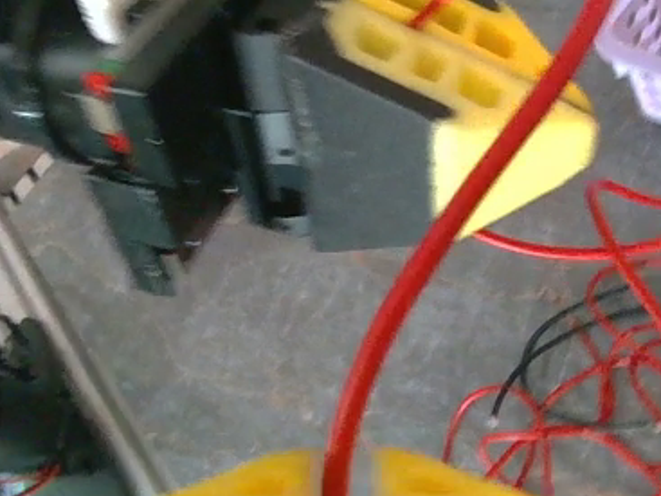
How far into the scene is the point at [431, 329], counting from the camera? approx. 40.7 centimeters
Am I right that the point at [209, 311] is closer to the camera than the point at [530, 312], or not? no
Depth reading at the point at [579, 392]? approx. 35.4 centimeters
